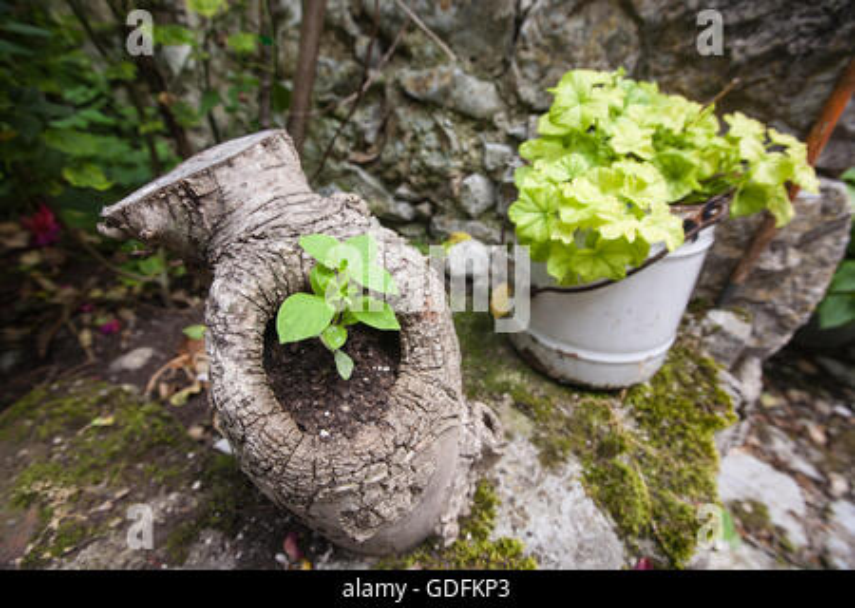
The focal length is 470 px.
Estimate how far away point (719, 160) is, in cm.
60.4
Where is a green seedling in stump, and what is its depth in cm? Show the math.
Pixel: (339, 295)
Edge pixels: (318, 337), (369, 234)
Size in the image = √((369 - 318)² + (337 - 234)²) = 115 px
Actual size ≈ 9.9 cm
Depth = focal length × actual size / size in the image = 470 × 9.9 / 115 = 40.5 cm
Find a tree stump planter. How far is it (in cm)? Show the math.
Pixel: (244, 299)
Edge pixels: (190, 158), (445, 538)
Size in the image = √((445 - 190)² + (538 - 158)²) = 458 px
Actual size ≈ 43.8 cm
Depth = focal length × actual size / size in the image = 470 × 43.8 / 458 = 44.9 cm
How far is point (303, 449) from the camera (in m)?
0.417
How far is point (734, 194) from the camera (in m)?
0.622
